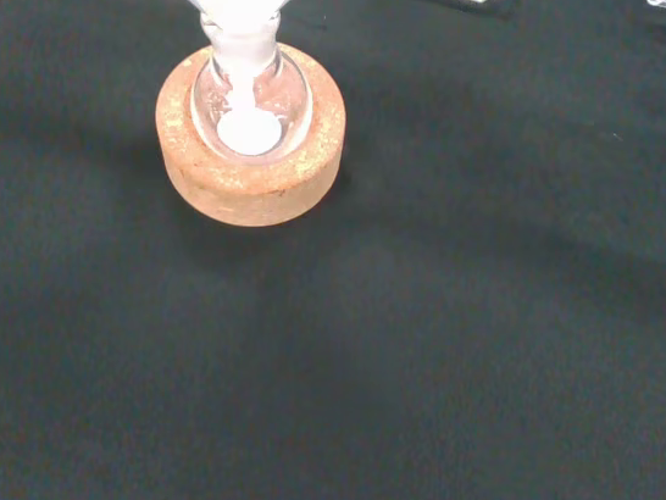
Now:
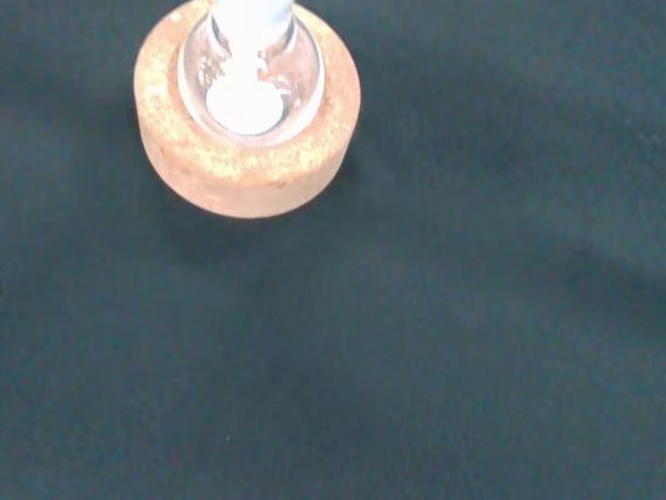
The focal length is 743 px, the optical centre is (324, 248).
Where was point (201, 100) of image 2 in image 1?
[212, 129]
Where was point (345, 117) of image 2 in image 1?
[333, 133]
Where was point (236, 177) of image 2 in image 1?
[243, 188]
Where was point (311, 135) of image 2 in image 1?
[305, 150]
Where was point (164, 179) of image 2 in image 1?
[185, 198]
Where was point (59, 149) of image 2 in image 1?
[96, 181]
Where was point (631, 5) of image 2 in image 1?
[586, 23]
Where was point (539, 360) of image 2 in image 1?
[521, 332]
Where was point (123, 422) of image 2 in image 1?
[161, 402]
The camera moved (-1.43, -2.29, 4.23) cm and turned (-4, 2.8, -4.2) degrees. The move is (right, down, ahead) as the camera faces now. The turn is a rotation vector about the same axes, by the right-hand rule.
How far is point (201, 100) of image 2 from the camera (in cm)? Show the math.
Same point in image 1: (212, 129)
Lens distortion: small
With the camera's turn undone = (212, 129) rotated by (4, -2.8, 4.2) degrees = (184, 64)
Parallax in y = 64 − 100 = -36 px
Pixels from centre = 64 − 248 = -184 px
Depth = (focal length × move down − pixels from centre × move ahead) / parallax = (743 × (-2.29) − (-184) × 4.23) / (-36) = (-1701.47 − (-778.32)) / (-36) = -923.15 / (-36) = 25.6 cm
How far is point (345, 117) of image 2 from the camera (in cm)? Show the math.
Same point in image 1: (333, 133)
Lens distortion: small
With the camera's turn undone = (333, 133) rotated by (4, -2.8, 4.2) degrees = (307, 79)
Parallax in x = 307 − 345 = -38 px
Pixels from centre = 307 − 324 = -17 px
Depth = (focal length × move right − pixels from centre × move ahead) / parallax = (743 × (-1.43) − (-17) × 4.23) / (-38) = (-1062.49 − (-71.91)) / (-38) = -990.58 / (-38) = 26.1 cm
